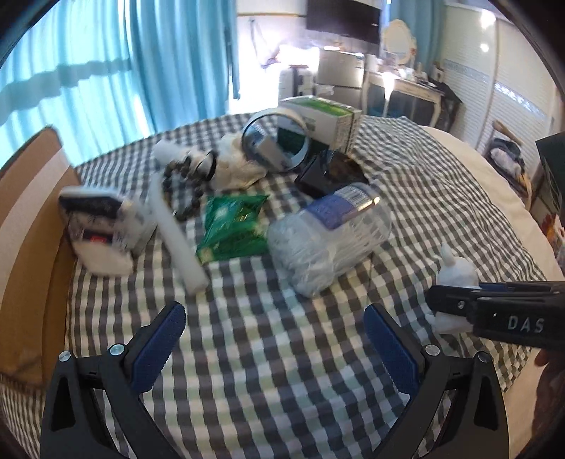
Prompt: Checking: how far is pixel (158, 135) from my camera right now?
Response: Roughly 321 mm from the viewpoint.

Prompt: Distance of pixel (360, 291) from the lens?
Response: The depth is 162 mm.

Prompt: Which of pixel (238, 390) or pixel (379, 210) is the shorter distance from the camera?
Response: The nearer one is pixel (238, 390).

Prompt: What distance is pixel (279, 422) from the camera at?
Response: It's about 103 mm away.

